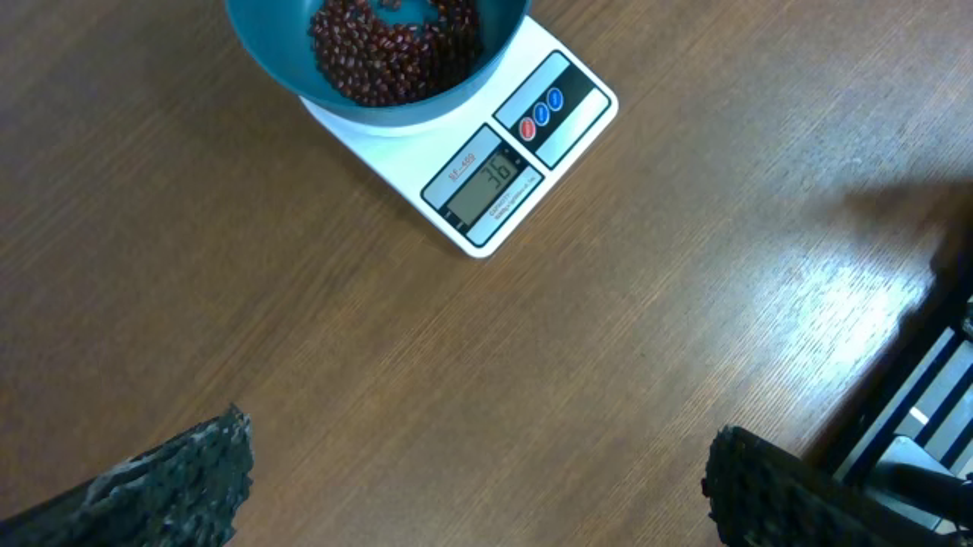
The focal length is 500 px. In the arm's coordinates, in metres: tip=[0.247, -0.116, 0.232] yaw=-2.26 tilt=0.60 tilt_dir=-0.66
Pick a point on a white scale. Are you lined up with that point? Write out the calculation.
White scale: at (494, 169)
Where the gripper would land if it went straight down: (490, 375)
Gap right in the image ≈ 0.001 m
Gap up in the image ≈ 0.138 m
Image right, in the arm's axes = (cos(yaw), sin(yaw)) = (cos(-2.26), sin(-2.26)) = (-0.636, -0.772)
Image up, in the arm's axes = (-sin(yaw), cos(yaw)) = (0.772, -0.636)
Move = gap right × image right + gap up × image up = 0.001 × (-0.636, -0.772) + 0.138 × (0.772, -0.636) = (0.106, -0.089) m
New position = tip + move = (0.247, -0.116) + (0.106, -0.089) = (0.353, -0.205) m
Length of the move = √(0.106² + (-0.089)²) = 0.138 m
Lined up (within 0.02 m)? 0.138 ≥ 0.02, so no
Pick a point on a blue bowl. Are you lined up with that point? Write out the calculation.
Blue bowl: at (275, 53)
Where the gripper would land if it went straight down: (490, 375)
Gap right in the image ≈ -0.126 m
Gap up in the image ≈ 0.185 m
Image right, in the arm's axes = (cos(yaw), sin(yaw)) = (cos(-2.26), sin(-2.26)) = (-0.636, -0.772)
Image up, in the arm's axes = (-sin(yaw), cos(yaw)) = (0.772, -0.636)
Move = gap right × image right + gap up × image up = -0.126 × (-0.636, -0.772) + 0.185 × (0.772, -0.636) = (0.223, -0.020) m
New position = tip + move = (0.247, -0.116) + (0.223, -0.020) = (0.470, -0.136) m
Length of the move = √(0.223² + (-0.020)²) = 0.224 m
Lined up (within 0.02 m)? 0.224 ≥ 0.02, so no
